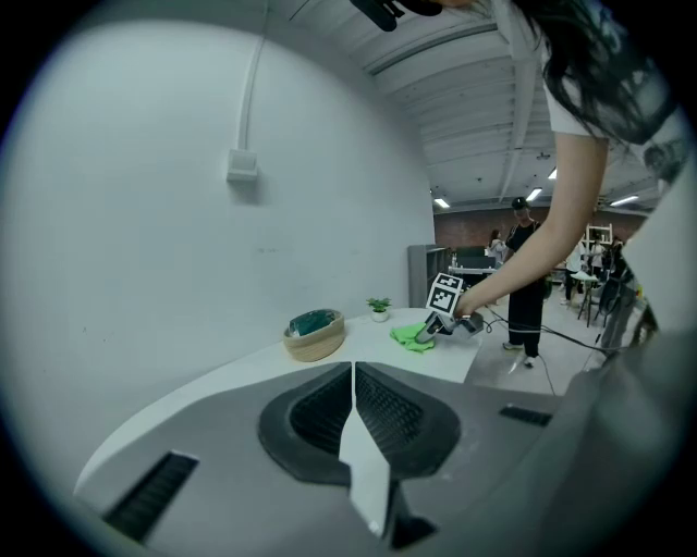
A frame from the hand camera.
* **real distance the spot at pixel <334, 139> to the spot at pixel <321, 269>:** 64 centimetres
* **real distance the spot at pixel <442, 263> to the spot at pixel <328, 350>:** 160 centimetres
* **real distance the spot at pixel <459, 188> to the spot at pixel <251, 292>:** 518 centimetres
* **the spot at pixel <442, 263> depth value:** 160 centimetres
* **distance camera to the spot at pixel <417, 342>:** 44 centimetres
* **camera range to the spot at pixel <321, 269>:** 66 centimetres
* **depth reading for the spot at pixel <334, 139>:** 66 centimetres
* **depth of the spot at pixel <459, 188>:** 362 centimetres
